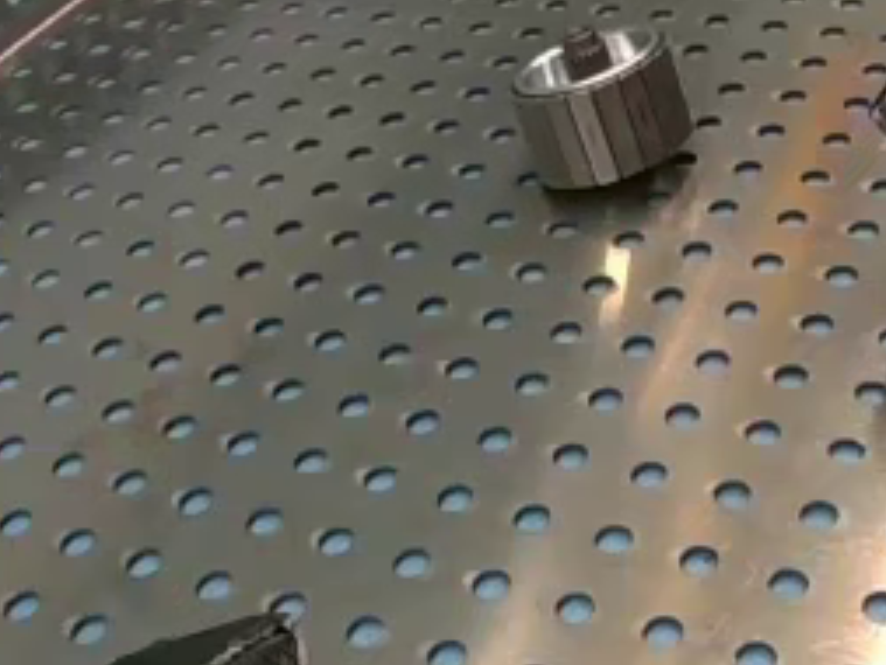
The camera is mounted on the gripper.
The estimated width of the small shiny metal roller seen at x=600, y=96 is 0.034 m.
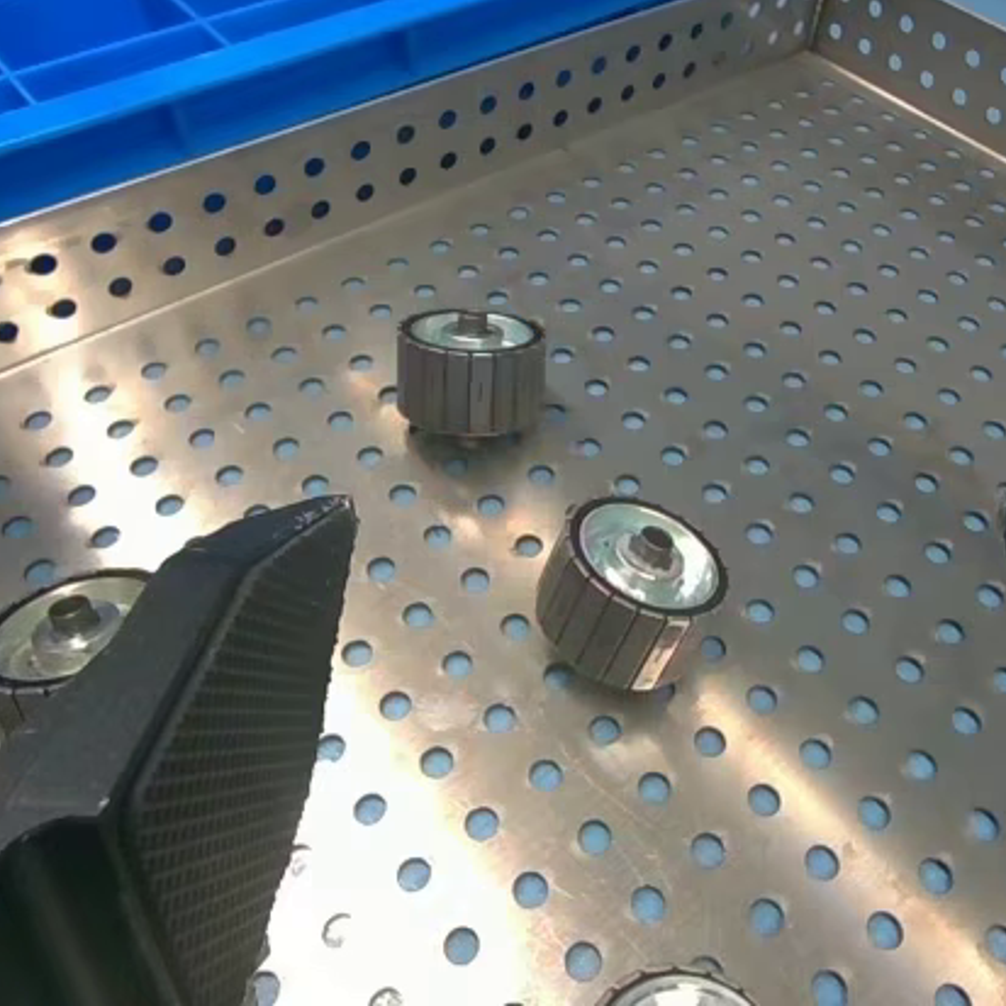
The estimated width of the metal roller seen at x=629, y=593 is 0.034 m.
